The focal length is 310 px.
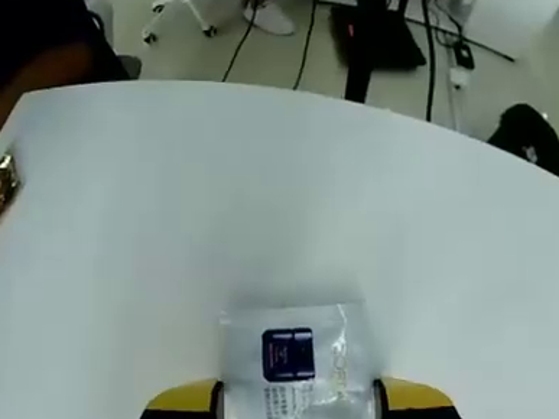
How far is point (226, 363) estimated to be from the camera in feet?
0.389

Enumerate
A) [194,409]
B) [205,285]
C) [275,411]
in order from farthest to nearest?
1. [205,285]
2. [275,411]
3. [194,409]

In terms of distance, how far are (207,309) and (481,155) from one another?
0.169m

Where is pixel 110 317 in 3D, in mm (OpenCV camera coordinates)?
(-85, 50, 128)

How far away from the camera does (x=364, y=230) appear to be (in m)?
0.136

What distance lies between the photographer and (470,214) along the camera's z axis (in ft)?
0.445

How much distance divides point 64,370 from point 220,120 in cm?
16.5

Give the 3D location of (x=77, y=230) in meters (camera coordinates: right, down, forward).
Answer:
(-0.116, 0.008, 0.147)

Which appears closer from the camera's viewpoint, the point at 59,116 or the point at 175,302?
the point at 175,302

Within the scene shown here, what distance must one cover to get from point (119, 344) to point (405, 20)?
1540mm

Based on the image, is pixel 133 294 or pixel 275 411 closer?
pixel 275 411

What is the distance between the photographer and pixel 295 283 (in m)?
0.129

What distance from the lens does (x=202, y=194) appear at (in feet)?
0.485

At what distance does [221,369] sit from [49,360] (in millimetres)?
108

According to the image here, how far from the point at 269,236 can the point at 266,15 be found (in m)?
1.445

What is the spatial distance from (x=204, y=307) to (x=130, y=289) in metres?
0.040

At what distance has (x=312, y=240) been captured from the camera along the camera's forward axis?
0.136 metres

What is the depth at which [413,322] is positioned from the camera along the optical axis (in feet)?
0.391

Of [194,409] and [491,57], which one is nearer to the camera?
[194,409]

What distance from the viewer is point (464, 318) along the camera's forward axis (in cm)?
11.7

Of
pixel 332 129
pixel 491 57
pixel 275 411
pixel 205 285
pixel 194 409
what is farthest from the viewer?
pixel 491 57

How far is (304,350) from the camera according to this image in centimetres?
11.8

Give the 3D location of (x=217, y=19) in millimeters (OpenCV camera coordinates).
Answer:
(-321, -965, 1302)
